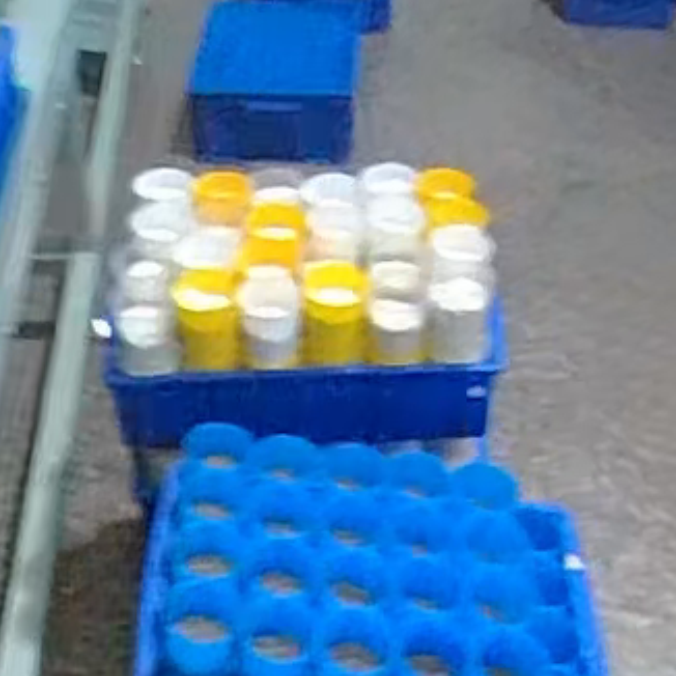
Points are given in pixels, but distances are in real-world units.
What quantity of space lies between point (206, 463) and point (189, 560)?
125 millimetres

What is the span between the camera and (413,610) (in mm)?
996

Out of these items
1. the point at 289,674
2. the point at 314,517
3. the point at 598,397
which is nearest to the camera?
the point at 289,674

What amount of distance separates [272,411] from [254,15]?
1314mm

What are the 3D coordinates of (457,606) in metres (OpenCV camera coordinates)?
(0.102, 0.230, 1.016)

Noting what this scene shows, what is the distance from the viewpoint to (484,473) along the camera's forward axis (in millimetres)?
1145

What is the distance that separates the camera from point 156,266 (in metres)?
1.196

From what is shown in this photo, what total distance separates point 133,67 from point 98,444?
4.291 ft

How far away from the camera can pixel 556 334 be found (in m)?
1.948

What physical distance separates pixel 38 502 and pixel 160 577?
1.395 ft

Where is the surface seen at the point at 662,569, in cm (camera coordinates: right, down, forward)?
(42.5, 30.3, 156.2)

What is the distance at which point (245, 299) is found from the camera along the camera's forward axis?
114.8 centimetres

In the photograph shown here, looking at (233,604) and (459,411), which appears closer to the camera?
(233,604)

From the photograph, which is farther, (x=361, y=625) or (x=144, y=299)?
(x=144, y=299)

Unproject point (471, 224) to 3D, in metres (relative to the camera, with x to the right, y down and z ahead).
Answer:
(0.146, -0.124, 1.286)

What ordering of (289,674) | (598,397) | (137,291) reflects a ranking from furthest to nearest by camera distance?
1. (598,397)
2. (137,291)
3. (289,674)

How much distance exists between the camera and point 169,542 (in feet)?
3.316

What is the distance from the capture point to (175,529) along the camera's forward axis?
3.359 ft

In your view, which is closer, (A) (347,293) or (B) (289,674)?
(B) (289,674)

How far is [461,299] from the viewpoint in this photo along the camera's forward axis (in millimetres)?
1159

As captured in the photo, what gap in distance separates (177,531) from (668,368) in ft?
3.675

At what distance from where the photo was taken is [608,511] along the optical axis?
1612 millimetres

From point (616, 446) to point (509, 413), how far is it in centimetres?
16.2
